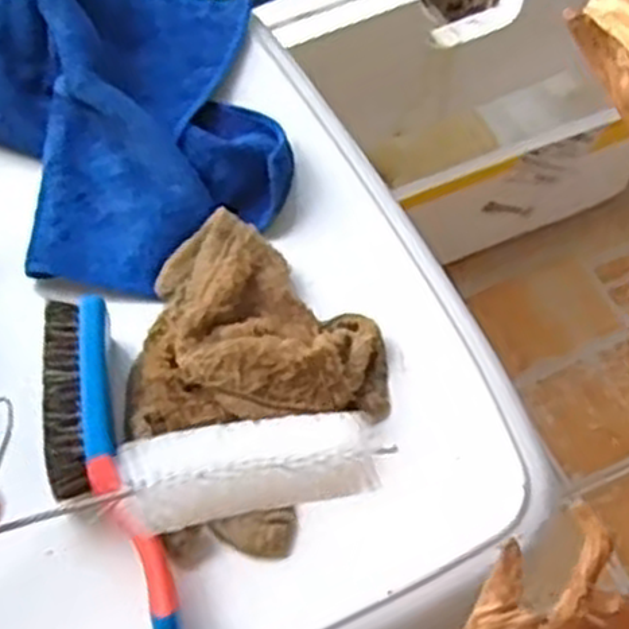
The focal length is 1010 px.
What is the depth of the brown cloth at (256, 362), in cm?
43.8
